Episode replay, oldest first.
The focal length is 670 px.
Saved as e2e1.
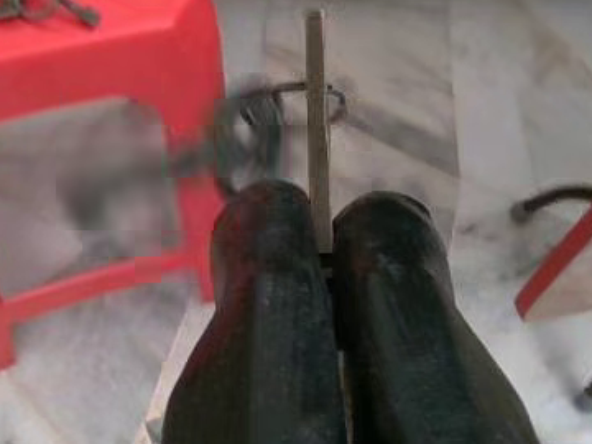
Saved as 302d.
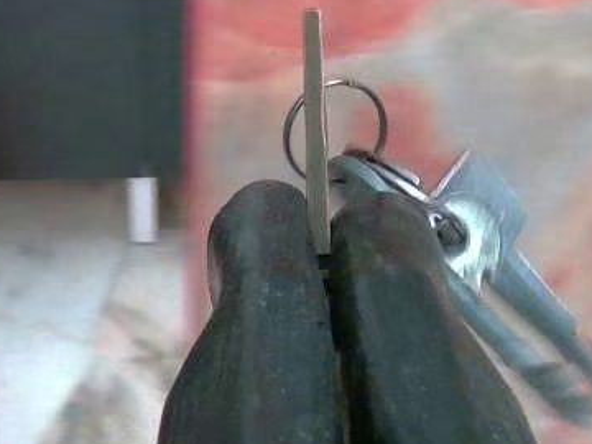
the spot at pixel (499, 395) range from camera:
0.063 meters
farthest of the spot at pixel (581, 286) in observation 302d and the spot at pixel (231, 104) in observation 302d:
The spot at pixel (581, 286) in observation 302d
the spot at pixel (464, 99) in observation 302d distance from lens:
0.162 meters
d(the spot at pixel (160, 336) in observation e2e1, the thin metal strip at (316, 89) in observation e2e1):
0.742 meters
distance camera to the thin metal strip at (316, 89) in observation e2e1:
0.114 meters
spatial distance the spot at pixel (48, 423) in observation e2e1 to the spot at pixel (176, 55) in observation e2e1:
0.473 meters
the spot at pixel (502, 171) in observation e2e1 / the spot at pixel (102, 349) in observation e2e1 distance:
0.625 meters
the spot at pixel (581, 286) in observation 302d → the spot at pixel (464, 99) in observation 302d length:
0.091 meters
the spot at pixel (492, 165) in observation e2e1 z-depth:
1.019 meters
